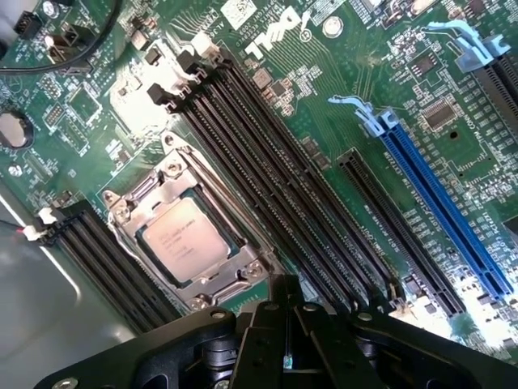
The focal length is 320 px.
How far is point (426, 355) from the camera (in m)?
0.083
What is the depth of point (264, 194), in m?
0.160
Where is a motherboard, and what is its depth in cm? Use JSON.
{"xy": [324, 122], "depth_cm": 14.5}
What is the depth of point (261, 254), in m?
0.171
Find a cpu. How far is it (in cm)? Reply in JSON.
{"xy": [184, 237], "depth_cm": 17.5}
